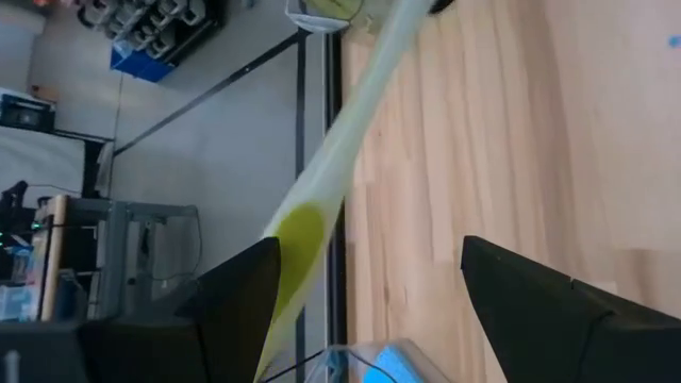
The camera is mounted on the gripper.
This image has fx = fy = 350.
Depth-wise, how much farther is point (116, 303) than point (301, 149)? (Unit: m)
~0.35 m
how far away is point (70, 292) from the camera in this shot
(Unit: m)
~2.32 m
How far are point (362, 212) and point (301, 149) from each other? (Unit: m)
~1.45 m
